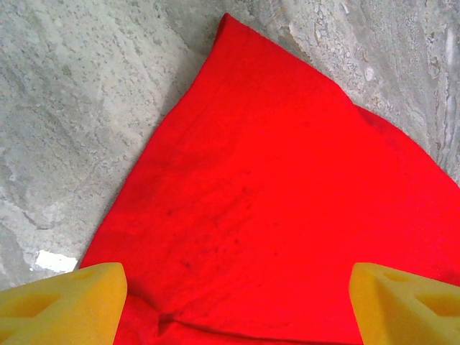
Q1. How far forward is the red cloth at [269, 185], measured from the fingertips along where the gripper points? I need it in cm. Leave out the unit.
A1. 10.2

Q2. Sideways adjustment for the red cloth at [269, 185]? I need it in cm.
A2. 2.2 right

